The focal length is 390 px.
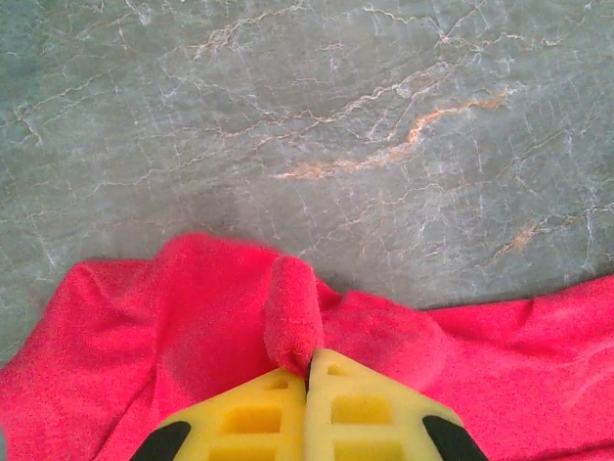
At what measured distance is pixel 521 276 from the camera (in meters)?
0.280

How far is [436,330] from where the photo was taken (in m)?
0.242

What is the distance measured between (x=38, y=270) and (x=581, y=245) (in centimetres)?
36.4

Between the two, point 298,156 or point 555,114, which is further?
point 555,114

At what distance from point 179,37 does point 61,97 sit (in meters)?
0.071

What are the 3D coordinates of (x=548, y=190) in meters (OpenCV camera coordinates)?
(0.178, -0.029, 0.282)

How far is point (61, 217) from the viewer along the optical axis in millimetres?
205

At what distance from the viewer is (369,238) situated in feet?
0.819

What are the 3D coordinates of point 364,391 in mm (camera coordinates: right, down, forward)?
(11, 30, 72)

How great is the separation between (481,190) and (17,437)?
12.23 inches

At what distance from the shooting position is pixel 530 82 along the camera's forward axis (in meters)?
0.273

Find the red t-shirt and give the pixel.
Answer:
[292,313]

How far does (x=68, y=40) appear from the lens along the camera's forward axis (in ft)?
0.661

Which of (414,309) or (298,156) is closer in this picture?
(298,156)

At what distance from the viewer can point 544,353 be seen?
10.73 inches

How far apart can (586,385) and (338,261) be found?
21.4 centimetres

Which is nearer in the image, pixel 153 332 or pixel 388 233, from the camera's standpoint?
pixel 153 332

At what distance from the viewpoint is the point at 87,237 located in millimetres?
209
